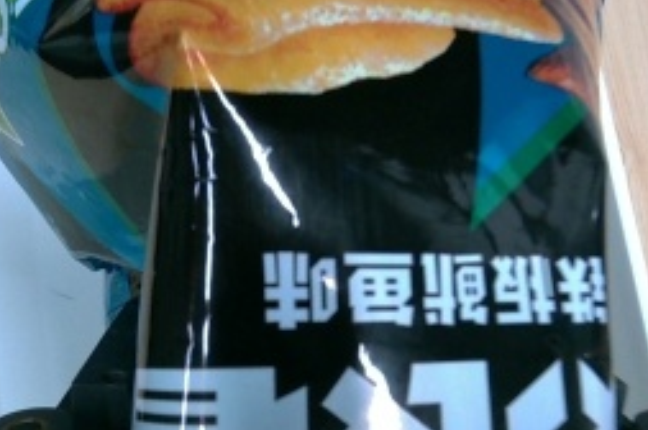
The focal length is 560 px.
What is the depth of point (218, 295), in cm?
5.9
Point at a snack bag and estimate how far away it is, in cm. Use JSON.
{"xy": [375, 415], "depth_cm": 6.0}
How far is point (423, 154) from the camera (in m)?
0.06
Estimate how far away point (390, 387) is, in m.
0.06
